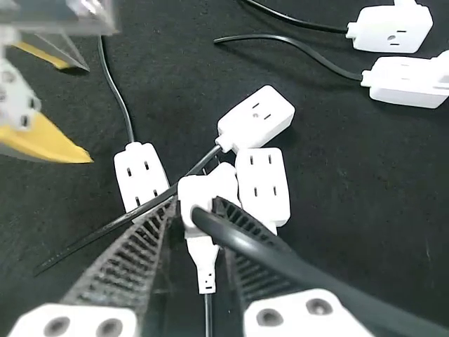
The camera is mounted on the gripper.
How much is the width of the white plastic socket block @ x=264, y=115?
About 3.2 centimeters.

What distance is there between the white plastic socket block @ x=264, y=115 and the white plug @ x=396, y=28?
About 11.9 centimeters.

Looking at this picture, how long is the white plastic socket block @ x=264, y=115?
About 5.4 centimeters.

